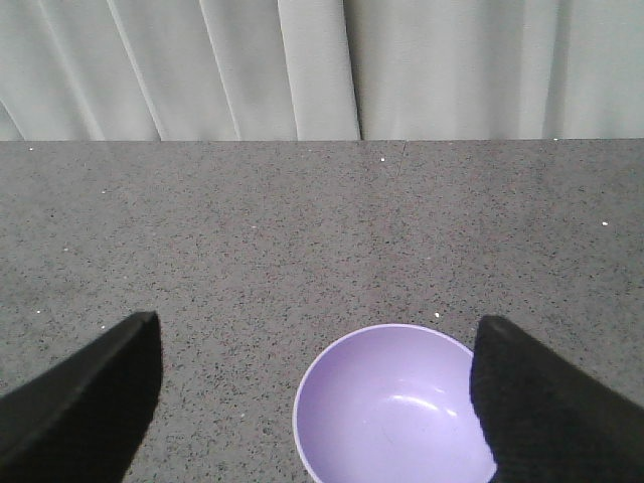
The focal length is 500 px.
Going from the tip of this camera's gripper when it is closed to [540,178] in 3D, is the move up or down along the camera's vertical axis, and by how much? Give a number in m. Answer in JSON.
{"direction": "up", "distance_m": 0.086}

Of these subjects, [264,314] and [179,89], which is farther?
[179,89]

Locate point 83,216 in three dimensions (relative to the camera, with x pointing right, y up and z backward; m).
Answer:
(-0.311, 0.014, -0.659)

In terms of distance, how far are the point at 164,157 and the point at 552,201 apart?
0.531m

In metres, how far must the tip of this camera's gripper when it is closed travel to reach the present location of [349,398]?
0.262

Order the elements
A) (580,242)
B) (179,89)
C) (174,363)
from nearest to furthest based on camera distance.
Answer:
(174,363), (580,242), (179,89)

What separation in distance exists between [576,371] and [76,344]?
488 mm

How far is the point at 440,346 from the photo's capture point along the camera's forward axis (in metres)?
0.352

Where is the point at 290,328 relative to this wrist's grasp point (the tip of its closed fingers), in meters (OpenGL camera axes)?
(-0.028, -0.062, -0.337)

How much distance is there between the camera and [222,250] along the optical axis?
562 mm

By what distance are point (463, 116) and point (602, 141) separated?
0.167m

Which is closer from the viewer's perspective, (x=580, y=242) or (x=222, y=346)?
(x=222, y=346)

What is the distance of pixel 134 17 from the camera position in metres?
0.666

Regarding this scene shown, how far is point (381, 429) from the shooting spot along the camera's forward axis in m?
0.354

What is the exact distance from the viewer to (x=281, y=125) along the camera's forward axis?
28.74 inches

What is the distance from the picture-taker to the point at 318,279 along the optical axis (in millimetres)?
501

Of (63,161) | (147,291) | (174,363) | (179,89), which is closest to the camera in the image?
(174,363)

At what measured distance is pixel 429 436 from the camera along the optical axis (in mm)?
342

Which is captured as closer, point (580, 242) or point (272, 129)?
point (580, 242)

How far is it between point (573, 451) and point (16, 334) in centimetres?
55.3

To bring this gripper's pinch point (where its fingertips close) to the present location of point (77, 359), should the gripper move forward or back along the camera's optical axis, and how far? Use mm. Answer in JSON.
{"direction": "back", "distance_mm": 29}

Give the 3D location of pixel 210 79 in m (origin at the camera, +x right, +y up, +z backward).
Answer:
(-0.158, 0.211, -0.719)

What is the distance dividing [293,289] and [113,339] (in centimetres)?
39.9

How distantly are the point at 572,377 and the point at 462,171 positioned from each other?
0.544 metres

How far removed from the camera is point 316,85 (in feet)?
2.177

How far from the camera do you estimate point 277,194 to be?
24.84 inches

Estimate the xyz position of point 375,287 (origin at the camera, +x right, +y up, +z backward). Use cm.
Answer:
(5.2, -5.8, -48.1)
